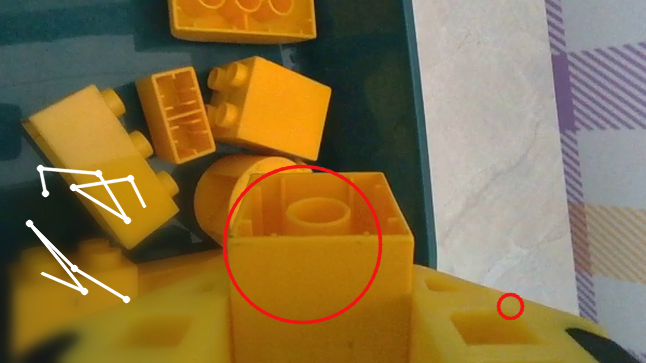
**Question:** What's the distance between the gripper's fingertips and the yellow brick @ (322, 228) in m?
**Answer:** 0.021 m.

